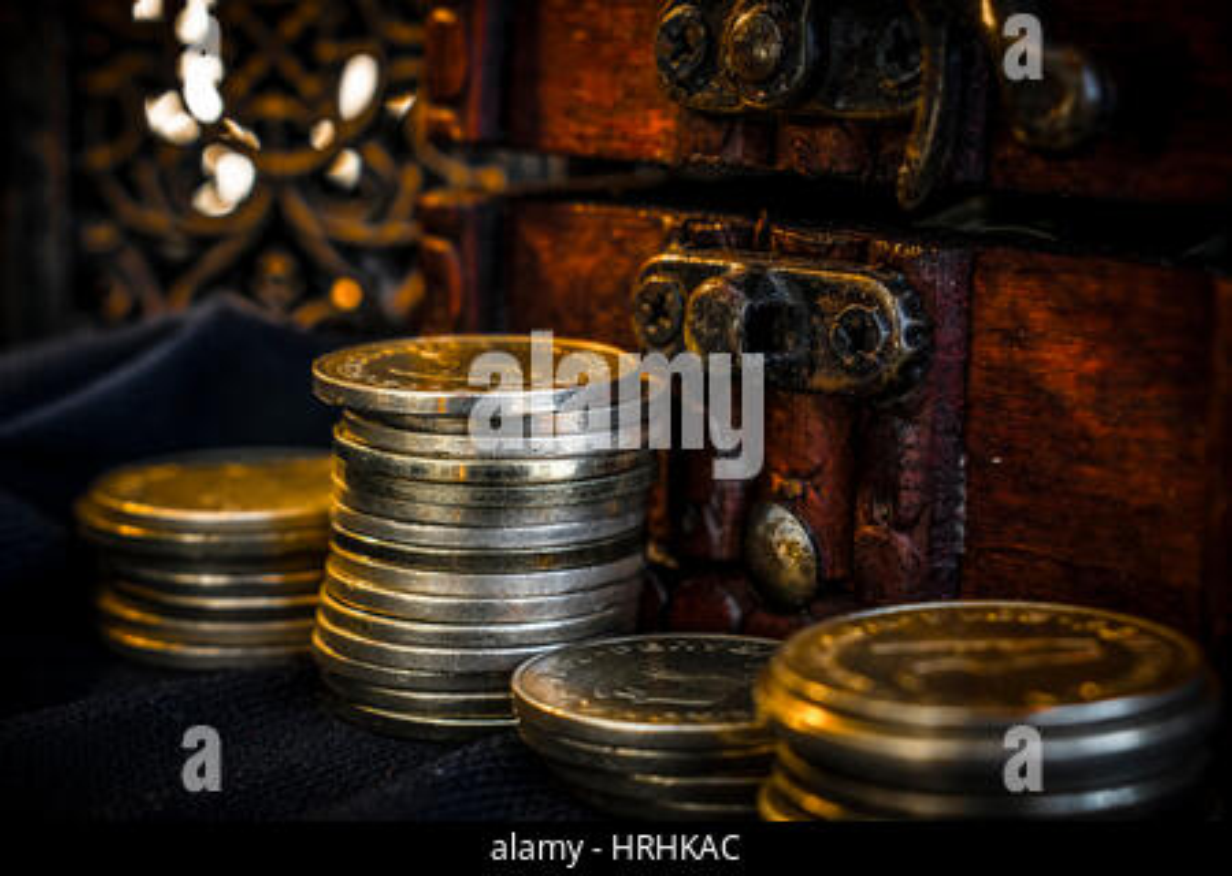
farther from camera: the gold coin at (466, 379) or the silver coin at (981, 745)?
=> I'd go with the gold coin.
How long is the stack of coins at (986, 713)? No need to be exact.
=> 3 centimeters end to end.
what is distance between the silver coin at (981, 745) and the brass hardware at (787, 318)
No need to be exact.
=> Looks like 4 centimeters.
